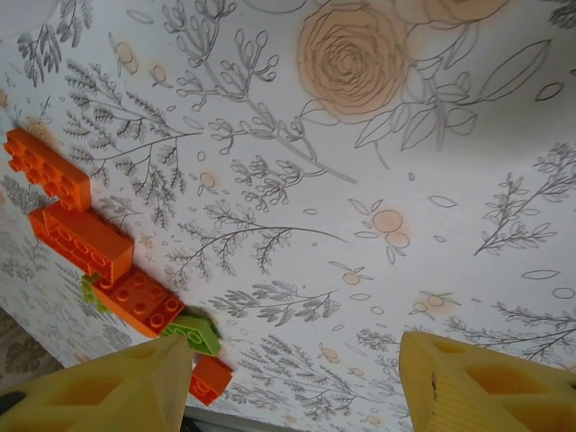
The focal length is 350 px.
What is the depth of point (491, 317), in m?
0.151
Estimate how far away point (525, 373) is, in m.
0.068
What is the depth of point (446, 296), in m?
0.156
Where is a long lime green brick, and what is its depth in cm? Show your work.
Position in the image: (202, 341)
Endpoints: (172, 321), (220, 345)
Size in the image = sqrt((220 - 172)**2 + (345 - 321)**2) = 54 px
Actual size ~ 4.1 cm
Depth = focal length * actual size / size in the image = 350 * 4.1 / 54 = 26.6 cm
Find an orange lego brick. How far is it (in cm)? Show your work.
Position in the image: (45, 168)
Endpoints: (7, 140), (90, 202)
Size in the image = sqrt((90 - 7)**2 + (202 - 140)**2) = 104 px
Actual size ~ 6.7 cm
Depth = focal length * actual size / size in the image = 350 * 6.7 / 104 = 22.5 cm
